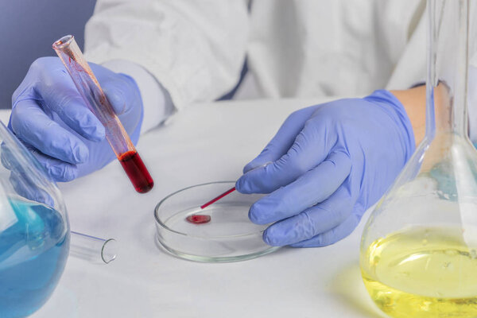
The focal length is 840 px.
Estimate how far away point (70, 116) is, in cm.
66.9
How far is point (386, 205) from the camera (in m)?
0.561
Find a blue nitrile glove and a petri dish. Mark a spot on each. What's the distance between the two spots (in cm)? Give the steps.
Blue nitrile glove: at (328, 168), depth ≈ 64.3 cm
Petri dish: at (211, 232), depth ≈ 66.2 cm
Difference across the image ≈ 10.3 cm
Depth difference = 66.2 - 64.3 = 1.9 cm
Total distance = √(difference across the image² + depth difference²) = √(10.3² + 1.9²) = 10.5 cm
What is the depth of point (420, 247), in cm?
54.9
